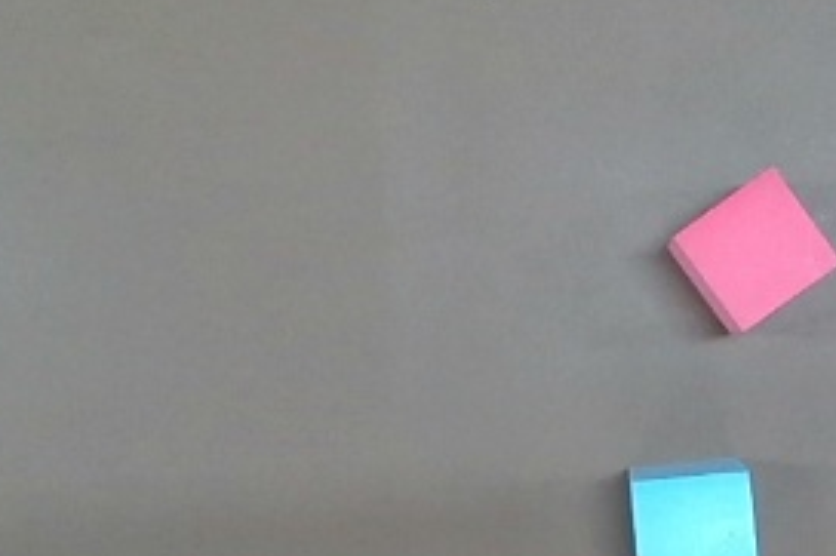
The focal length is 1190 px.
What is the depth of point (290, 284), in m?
0.652
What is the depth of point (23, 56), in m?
0.650
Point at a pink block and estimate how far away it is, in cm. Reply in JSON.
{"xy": [751, 253], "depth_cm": 58.3}
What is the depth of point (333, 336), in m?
0.652
